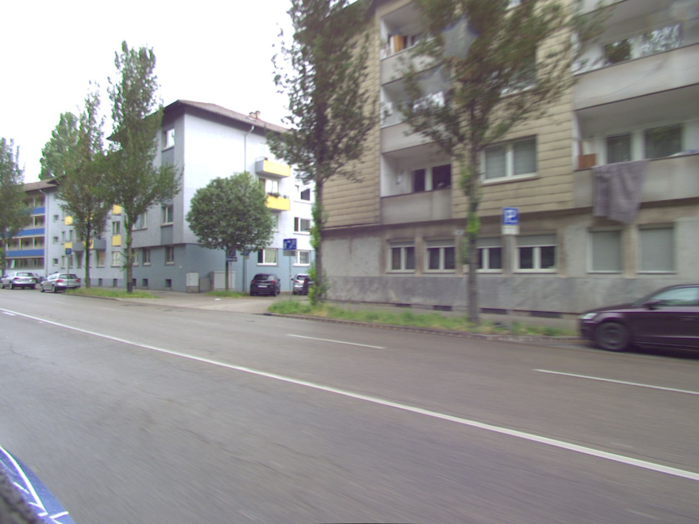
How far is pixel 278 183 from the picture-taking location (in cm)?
3605

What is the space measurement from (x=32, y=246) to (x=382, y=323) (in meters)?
66.2

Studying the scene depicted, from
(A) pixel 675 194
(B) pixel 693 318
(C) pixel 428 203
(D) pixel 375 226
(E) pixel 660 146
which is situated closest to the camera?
(B) pixel 693 318

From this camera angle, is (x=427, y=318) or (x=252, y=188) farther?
(x=252, y=188)

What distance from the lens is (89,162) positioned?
1024 inches

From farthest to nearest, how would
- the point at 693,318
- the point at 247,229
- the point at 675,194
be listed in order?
the point at 247,229
the point at 675,194
the point at 693,318

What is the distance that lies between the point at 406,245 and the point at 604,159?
7823 mm

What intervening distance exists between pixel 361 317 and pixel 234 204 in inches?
633

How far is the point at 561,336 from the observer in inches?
392

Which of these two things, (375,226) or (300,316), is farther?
(375,226)

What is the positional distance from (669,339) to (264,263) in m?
29.7

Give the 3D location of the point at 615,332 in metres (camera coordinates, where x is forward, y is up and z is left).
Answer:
(8.68, -1.40, -5.45)

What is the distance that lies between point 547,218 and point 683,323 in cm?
665

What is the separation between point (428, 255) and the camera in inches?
684

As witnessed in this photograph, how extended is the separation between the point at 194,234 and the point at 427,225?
1926cm

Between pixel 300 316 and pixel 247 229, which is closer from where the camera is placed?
pixel 300 316

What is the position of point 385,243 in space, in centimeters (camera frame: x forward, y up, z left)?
(1856, 79, -155)

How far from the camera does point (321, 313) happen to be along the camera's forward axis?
46.7ft

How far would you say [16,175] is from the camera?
1827 inches

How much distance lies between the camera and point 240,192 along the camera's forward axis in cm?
2669

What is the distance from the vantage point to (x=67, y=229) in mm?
50602

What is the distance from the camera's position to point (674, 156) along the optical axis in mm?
11545

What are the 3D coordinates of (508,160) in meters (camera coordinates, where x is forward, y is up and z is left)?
(14.84, 3.41, -5.50)
